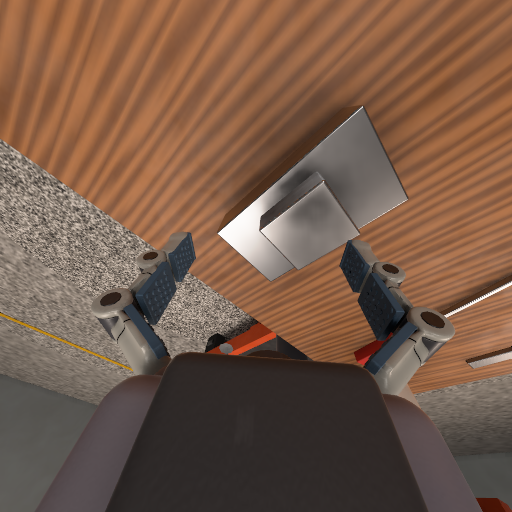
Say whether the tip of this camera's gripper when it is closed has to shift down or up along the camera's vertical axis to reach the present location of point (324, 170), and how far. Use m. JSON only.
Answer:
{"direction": "up", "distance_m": 0.062}

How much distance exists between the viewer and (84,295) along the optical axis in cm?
166.0

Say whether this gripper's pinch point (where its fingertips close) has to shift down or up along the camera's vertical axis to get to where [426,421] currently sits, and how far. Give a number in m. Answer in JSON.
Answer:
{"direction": "down", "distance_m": 0.040}

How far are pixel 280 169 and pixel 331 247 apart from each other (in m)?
0.08

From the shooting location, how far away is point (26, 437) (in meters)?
2.67

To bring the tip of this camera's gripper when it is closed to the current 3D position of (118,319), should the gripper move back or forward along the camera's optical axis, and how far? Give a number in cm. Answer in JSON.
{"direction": "back", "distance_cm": 5.9}

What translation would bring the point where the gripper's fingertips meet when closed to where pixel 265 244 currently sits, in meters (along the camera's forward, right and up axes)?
(0.056, 0.001, 0.006)

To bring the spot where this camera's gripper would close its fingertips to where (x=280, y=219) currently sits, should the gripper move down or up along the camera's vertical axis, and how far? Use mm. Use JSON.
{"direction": "up", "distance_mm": 23}

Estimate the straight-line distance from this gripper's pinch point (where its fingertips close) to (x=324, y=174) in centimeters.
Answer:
7.7

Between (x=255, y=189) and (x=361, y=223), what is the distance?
0.345 feet

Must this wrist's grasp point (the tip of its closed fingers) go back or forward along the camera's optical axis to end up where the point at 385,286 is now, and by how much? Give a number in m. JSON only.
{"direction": "back", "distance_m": 0.046}

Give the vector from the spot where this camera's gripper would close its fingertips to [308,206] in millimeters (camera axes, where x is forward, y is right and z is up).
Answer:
(2, 30, 31)

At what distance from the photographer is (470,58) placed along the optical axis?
5.65 inches

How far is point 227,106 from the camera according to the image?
0.17m

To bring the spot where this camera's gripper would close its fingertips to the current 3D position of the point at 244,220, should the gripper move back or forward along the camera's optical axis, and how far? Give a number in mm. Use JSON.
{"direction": "forward", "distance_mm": 42}

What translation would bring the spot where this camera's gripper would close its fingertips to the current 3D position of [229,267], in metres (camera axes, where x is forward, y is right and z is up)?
(0.134, -0.045, -0.021)

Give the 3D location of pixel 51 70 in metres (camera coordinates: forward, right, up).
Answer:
(0.163, -0.172, 0.156)

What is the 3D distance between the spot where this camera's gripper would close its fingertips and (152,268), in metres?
0.07

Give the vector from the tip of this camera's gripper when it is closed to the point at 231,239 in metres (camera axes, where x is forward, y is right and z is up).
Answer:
(0.055, -0.033, 0.011)

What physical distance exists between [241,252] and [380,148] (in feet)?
0.47
